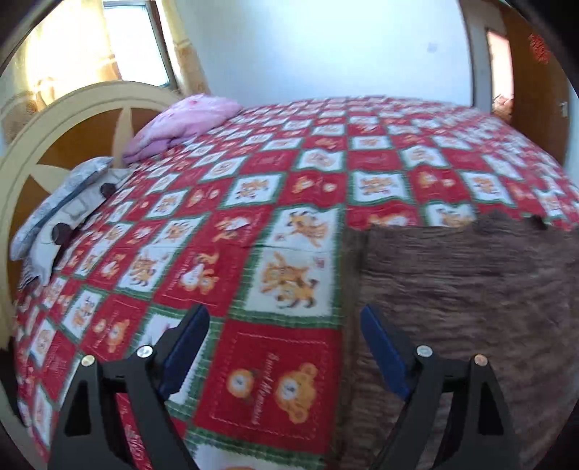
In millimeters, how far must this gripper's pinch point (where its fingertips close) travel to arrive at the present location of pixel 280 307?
49

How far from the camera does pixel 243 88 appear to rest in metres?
1.625

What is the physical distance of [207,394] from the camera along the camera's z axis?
5.01 inches

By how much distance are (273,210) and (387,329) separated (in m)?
0.223

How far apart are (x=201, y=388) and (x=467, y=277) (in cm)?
23.0

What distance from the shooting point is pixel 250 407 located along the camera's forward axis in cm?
12.0

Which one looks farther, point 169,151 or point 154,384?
point 169,151

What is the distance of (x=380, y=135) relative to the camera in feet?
1.390

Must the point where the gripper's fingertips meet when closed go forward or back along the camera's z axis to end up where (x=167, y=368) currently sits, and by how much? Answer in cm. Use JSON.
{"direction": "back", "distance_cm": 6.9}

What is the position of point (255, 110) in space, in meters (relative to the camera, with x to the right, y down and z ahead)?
(-0.150, -0.748, 1.040)

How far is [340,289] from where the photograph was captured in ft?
0.593

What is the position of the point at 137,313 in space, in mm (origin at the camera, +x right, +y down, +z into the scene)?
(-155, 72, 191)

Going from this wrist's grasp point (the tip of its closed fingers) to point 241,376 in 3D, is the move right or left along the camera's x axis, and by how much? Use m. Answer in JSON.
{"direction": "left", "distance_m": 0.029}

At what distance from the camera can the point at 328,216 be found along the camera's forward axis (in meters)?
0.255

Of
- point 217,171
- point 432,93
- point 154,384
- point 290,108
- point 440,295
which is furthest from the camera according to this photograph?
point 432,93

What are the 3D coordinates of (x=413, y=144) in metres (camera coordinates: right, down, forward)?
(0.261, -0.205, 0.353)

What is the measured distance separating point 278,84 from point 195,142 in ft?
4.476

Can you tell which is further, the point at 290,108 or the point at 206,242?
the point at 290,108

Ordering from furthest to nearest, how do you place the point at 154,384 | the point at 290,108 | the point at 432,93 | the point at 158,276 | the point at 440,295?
the point at 432,93, the point at 290,108, the point at 158,276, the point at 440,295, the point at 154,384

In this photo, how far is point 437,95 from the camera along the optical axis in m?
1.286

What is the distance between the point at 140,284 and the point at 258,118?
82.6 centimetres

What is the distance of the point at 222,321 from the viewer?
0.173 metres

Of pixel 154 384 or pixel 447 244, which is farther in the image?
pixel 447 244

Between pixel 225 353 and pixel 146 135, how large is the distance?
1.069 meters

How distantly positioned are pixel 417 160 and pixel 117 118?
130.4cm

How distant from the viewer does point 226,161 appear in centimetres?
45.2

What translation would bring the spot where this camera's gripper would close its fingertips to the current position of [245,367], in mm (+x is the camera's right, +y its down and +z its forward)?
(-27, 53, 13)
